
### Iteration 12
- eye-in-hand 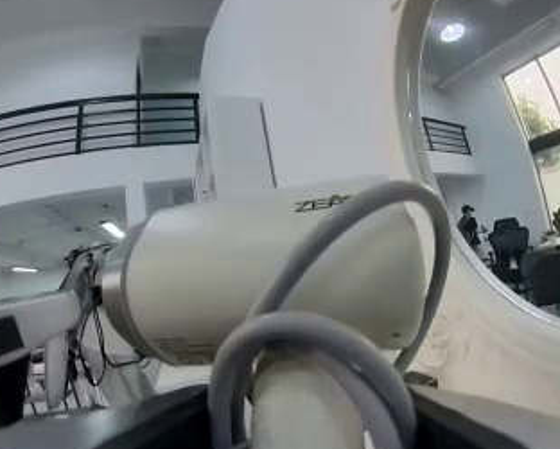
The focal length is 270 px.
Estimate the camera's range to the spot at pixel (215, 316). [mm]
around 100 millimetres
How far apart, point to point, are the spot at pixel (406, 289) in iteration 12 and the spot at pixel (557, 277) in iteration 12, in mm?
around 2493 millimetres

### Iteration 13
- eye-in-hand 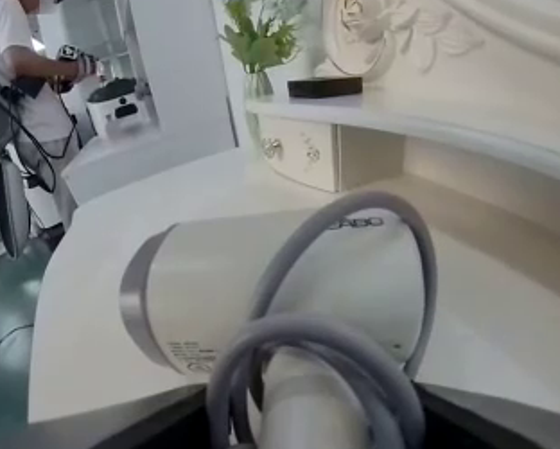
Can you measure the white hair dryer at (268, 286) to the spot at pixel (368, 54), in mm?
around 327 millimetres
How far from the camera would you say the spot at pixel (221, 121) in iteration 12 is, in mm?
around 1161 millimetres
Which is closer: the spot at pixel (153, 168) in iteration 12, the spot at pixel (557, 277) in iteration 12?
the spot at pixel (557, 277) in iteration 12
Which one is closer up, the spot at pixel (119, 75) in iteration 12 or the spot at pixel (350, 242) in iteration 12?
the spot at pixel (350, 242) in iteration 12
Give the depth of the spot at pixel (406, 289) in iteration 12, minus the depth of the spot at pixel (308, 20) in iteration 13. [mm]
-269 millimetres
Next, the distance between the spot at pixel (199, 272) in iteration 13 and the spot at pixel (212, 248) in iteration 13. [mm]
around 10 millimetres
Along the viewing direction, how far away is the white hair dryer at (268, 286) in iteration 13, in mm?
around 89 millimetres
